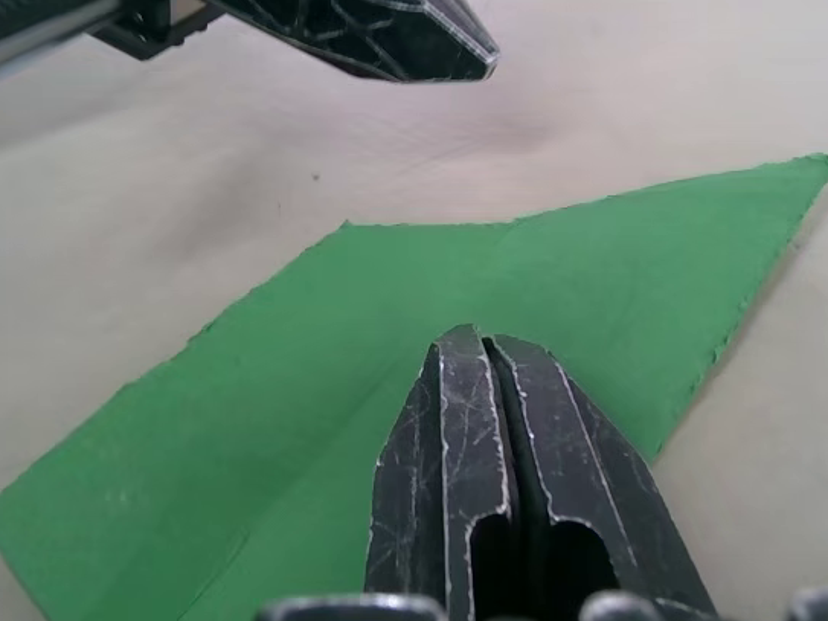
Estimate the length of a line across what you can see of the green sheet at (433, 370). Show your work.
Actual size ≈ 17.8 cm
Opposite edges: (11, 566), (818, 193)
Apparent size = √((818 − 11)² + (566 − 193)²) = 889 px
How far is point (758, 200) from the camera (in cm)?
13.2
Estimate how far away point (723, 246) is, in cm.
12.2
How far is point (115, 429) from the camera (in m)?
0.11
